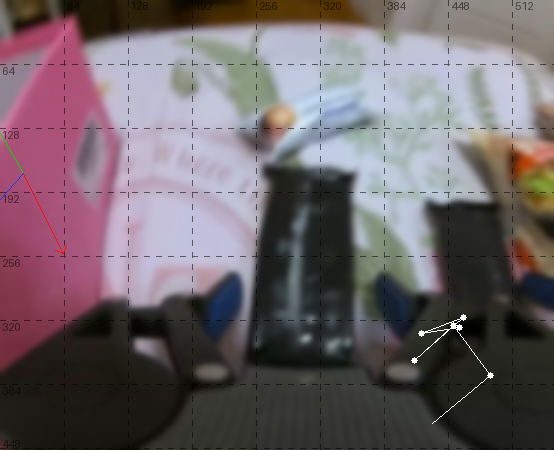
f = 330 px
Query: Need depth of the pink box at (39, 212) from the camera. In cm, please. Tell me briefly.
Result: The distance from the camera to the pink box at (39, 212) is 11.3 cm.
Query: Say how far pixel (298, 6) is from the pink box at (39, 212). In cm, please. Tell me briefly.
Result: Between pixel (298, 6) and the pink box at (39, 212), the distance is 145.1 cm.
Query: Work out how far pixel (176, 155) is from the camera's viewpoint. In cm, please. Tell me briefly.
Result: The depth of pixel (176, 155) is 21.8 cm.
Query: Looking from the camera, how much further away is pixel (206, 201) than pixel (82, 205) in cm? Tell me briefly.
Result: From the camera, pixel (206, 201) is more distant than pixel (82, 205) by 4.5 cm.
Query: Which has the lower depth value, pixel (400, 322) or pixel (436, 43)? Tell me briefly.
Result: Of pixel (400, 322) and pixel (436, 43), the shallower in depth is pixel (400, 322).
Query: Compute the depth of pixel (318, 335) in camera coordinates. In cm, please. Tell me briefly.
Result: From the viewpoint of this photo, pixel (318, 335) is 13.9 cm away.
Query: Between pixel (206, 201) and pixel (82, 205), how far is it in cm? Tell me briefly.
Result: Going straight from pixel (82, 205) to pixel (206, 201) covers 7.8 cm.
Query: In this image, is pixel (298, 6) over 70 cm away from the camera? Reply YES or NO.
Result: YES
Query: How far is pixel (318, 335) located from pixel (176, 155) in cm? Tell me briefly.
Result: From pixel (318, 335) to pixel (176, 155) it is 15.3 cm.
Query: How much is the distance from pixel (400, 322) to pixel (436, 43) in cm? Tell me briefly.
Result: The real-world distance between pixel (400, 322) and pixel (436, 43) is approximately 37.1 cm.
